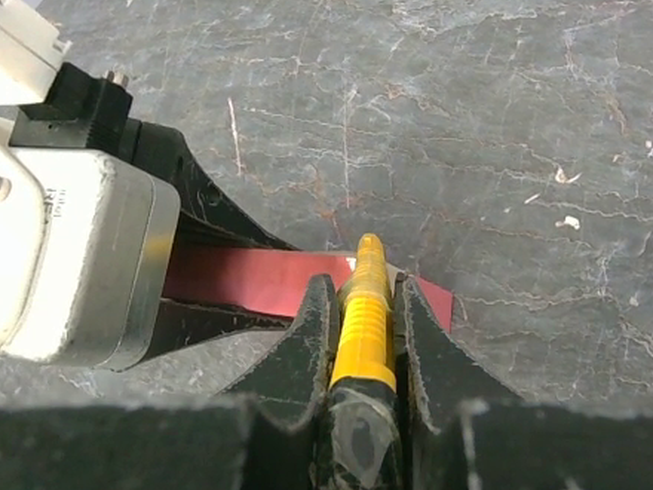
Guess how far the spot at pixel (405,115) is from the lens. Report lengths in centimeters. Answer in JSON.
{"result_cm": 33.2}
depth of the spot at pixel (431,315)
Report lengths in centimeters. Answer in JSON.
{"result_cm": 11.5}
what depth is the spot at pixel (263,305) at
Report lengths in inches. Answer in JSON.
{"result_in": 9.0}
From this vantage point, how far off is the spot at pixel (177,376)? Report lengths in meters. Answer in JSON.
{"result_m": 0.345}
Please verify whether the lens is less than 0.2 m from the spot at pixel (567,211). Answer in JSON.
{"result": false}
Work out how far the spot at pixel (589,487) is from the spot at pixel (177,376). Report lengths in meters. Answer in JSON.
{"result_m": 0.335}
